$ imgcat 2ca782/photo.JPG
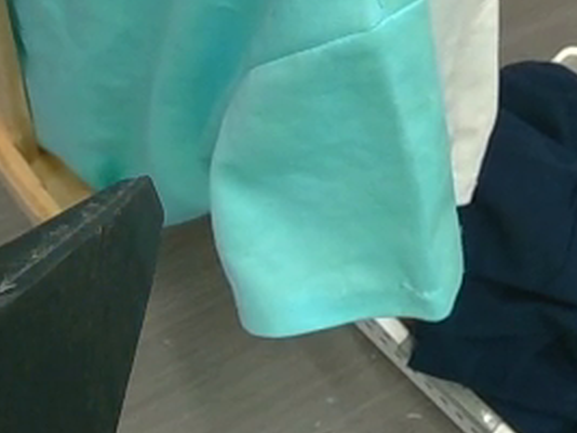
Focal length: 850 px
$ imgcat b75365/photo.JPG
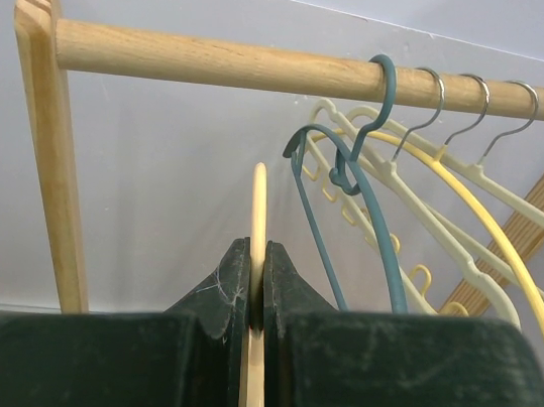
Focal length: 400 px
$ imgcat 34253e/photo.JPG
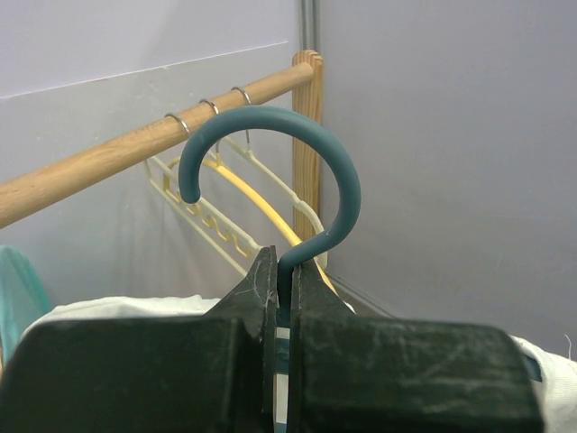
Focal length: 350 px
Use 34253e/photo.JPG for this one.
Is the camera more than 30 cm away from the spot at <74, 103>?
yes
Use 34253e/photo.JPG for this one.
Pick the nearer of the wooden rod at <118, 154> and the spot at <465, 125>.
the wooden rod at <118, 154>
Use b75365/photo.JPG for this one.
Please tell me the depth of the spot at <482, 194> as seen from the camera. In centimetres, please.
66.2 cm
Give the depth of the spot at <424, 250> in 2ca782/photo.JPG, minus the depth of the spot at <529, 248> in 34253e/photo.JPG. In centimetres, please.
-23.8 cm
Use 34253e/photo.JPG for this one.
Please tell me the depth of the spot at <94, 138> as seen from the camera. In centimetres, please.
51.3 cm
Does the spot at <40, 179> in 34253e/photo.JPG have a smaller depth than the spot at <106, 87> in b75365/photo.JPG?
yes
